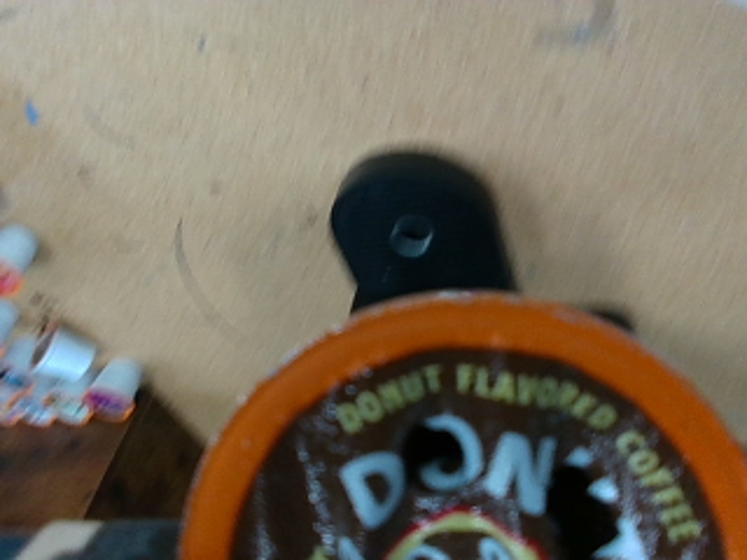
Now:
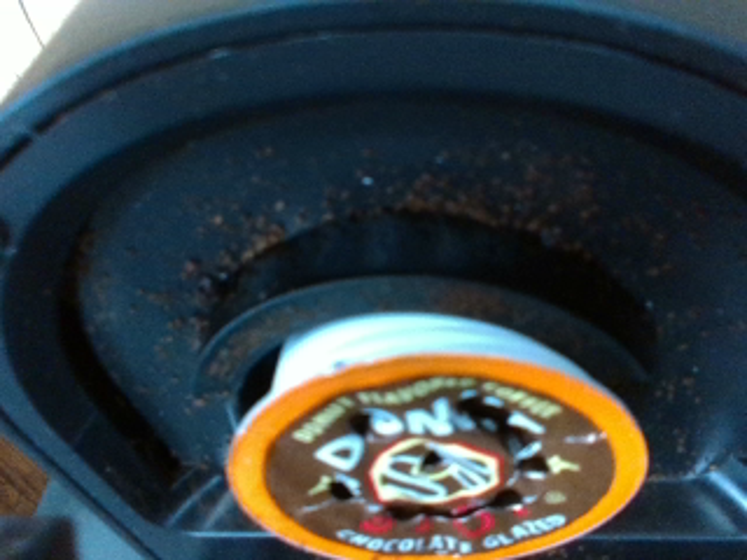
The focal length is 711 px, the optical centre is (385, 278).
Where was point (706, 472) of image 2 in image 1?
out of view
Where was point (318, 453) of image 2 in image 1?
out of view
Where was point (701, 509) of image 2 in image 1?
out of view
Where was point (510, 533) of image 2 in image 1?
out of view
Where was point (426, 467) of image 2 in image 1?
out of view
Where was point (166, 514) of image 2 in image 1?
out of view
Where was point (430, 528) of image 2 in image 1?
out of view
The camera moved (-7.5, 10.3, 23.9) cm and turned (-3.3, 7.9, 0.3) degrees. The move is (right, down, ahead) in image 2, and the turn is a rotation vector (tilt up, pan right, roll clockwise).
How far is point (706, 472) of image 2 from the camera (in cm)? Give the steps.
Same point in image 1: out of view, so can't triangulate
Depth by eye ≈ 11.0 cm
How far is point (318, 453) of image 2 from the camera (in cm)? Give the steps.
Same point in image 1: out of view, so can't triangulate
Depth by eye ≈ 8.4 cm
